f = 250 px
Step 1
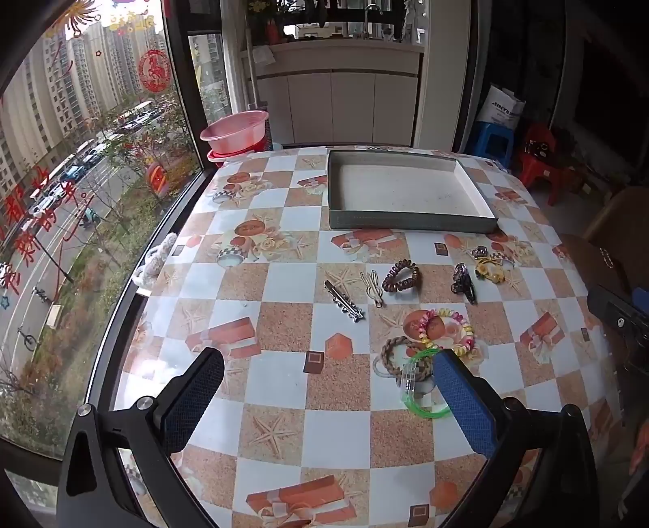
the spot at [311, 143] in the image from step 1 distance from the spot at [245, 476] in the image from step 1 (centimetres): 192.1
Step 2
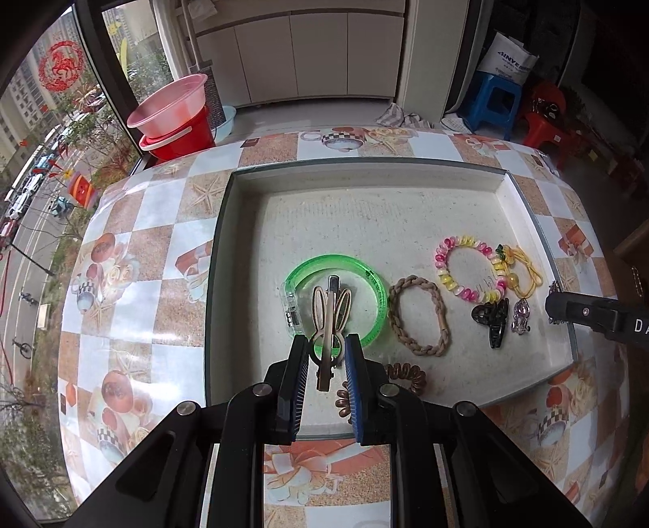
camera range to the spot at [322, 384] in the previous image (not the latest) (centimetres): 24.6
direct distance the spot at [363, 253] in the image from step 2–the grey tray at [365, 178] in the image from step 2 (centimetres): 7.8
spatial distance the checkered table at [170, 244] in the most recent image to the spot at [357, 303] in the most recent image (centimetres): 19.0
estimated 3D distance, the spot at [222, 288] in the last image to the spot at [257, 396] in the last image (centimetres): 12.1
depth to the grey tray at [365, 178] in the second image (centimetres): 22.4
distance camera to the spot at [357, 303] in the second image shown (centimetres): 18.3
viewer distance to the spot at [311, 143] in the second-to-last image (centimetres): 168.4
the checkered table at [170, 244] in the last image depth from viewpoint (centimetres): 21.6
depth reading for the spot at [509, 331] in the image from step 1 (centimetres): 26.3
